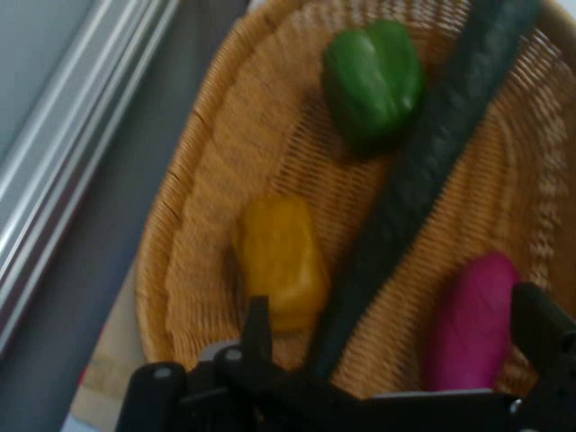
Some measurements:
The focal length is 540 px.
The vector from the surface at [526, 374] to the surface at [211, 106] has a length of 0.274 metres.
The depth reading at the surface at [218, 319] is 0.374 metres.
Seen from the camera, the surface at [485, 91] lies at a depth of 0.303 metres.
